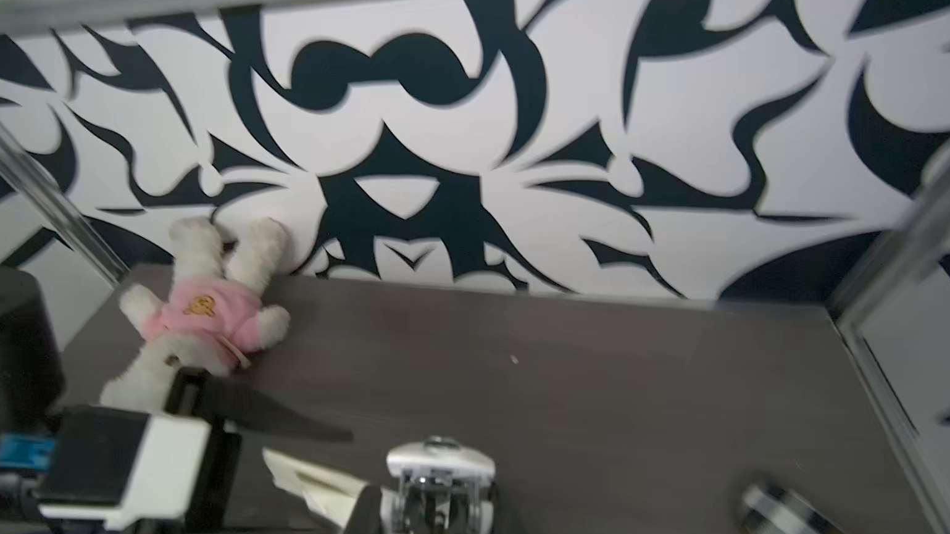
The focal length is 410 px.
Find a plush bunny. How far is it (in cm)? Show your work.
Pixel: (212, 323)
Endpoints: (120, 298), (286, 331)
Size in the image = √((286 - 120)² + (331 - 298)²) = 169 px
Real size ≈ 22.1 cm
Distance = focal length × real size / size in the image = 410 × 22.1 / 169 = 53.6 cm
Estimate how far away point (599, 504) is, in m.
0.43
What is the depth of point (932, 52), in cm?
34.5
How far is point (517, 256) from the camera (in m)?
0.60
